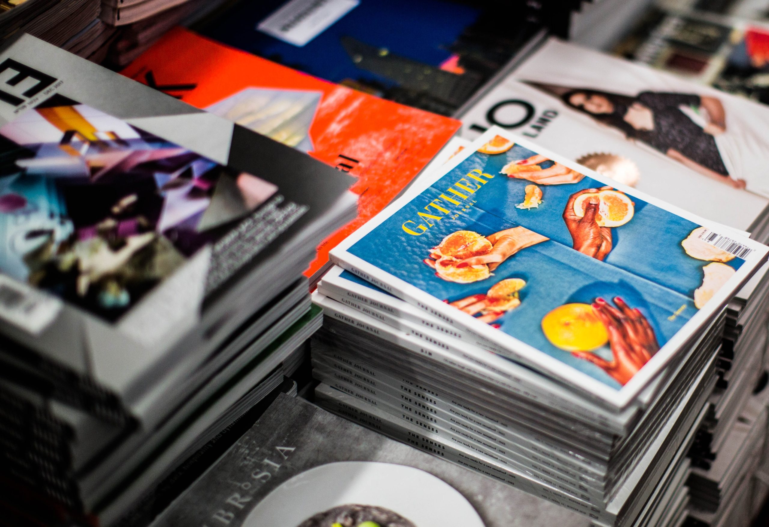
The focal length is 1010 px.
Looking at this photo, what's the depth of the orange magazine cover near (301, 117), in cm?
That's 70.9 centimeters.

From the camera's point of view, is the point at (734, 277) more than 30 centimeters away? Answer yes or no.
Yes.

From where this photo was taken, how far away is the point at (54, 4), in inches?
Depth: 25.6 inches.

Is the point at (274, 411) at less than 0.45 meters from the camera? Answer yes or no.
No.

